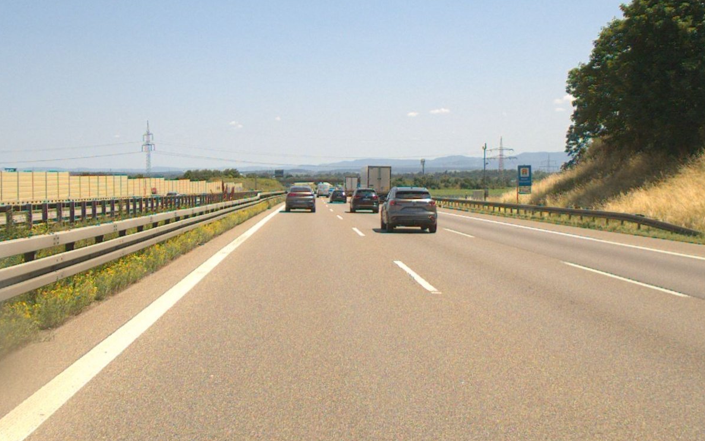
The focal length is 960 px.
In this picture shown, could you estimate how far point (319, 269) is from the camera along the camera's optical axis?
17.9 meters

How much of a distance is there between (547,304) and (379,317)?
2775mm

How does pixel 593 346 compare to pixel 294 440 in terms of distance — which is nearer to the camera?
pixel 294 440

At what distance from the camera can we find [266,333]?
10141 millimetres

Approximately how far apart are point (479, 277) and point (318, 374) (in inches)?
370

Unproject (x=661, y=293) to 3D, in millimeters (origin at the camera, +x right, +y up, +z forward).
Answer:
(4657, -1038, 14651)

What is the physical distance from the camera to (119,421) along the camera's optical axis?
245 inches

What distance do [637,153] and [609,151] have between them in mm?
7775

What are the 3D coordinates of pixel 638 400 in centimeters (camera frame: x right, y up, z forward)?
(210, -125, 716)

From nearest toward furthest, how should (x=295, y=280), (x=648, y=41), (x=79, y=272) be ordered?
1. (x=79, y=272)
2. (x=295, y=280)
3. (x=648, y=41)

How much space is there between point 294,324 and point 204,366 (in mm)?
2684

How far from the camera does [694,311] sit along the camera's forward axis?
12.4 m

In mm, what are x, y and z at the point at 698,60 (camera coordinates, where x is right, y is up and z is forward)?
(19056, 8439, 53336)

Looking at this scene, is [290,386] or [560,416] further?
[290,386]

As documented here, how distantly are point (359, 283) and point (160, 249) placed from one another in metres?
4.85

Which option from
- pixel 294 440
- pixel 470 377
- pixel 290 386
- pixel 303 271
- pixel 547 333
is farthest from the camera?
pixel 303 271

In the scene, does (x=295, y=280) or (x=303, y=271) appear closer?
(x=295, y=280)

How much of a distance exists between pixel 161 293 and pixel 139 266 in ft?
7.29

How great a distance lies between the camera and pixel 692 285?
15.8m

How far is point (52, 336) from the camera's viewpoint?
9.51 m

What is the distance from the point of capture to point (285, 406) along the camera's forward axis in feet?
22.1

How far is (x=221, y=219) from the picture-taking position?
107 feet

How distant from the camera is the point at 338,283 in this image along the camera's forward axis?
50.4 feet
